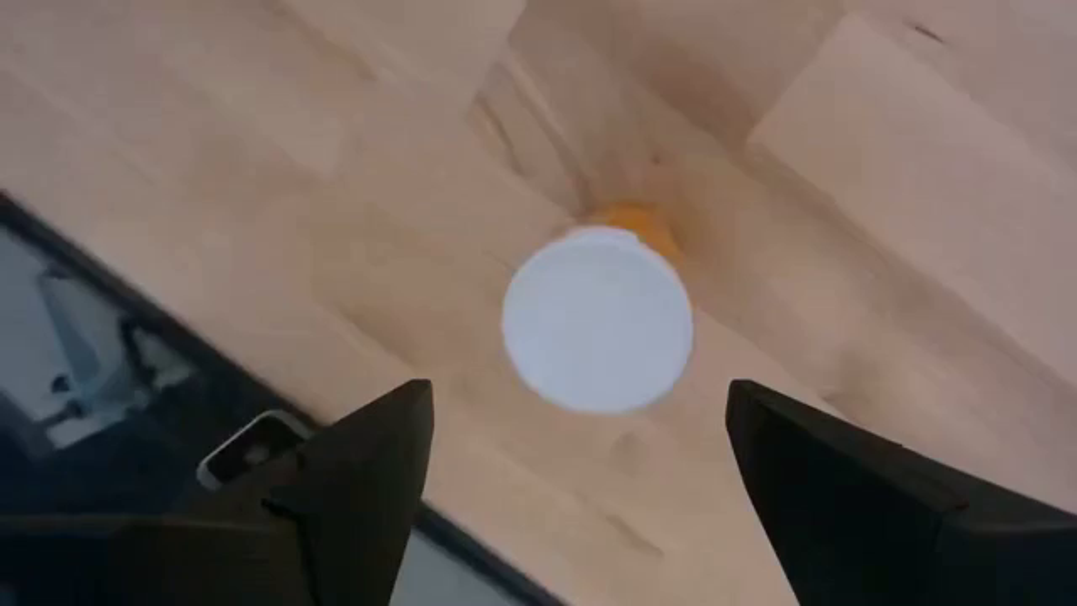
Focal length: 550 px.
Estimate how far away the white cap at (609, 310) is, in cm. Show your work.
True size ≈ 4.4 cm
Edge pixels: (501, 334), (687, 293)
Size in the image = √((687 - 501)² + (334 - 293)²) = 190 px
Distance from the camera = focal length · true size / size in the image = 550 · 4.4 / 190 = 12.7 cm
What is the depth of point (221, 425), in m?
0.243
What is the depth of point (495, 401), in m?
0.221
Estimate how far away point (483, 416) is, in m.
0.226
